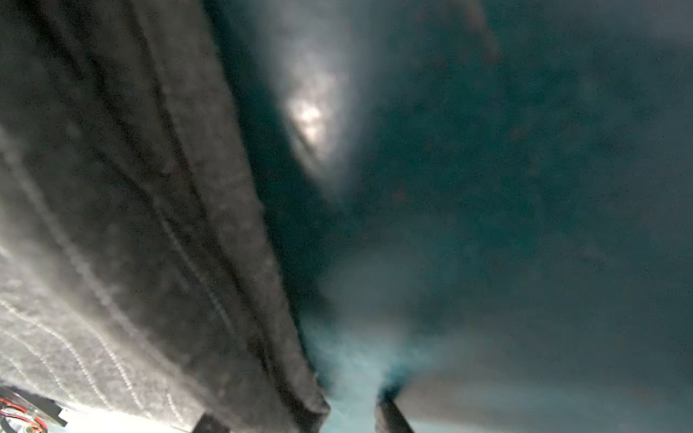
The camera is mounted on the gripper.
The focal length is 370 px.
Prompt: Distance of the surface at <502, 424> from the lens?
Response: about 9.0 cm

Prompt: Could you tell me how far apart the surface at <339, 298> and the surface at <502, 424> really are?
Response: about 4.9 cm

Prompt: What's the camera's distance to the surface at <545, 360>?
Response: about 7.1 cm

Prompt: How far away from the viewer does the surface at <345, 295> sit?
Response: about 7.5 cm

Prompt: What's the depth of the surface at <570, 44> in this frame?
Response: about 3.9 cm

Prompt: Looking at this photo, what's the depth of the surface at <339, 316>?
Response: about 8.0 cm

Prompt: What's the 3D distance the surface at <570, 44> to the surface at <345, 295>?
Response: about 5.2 cm

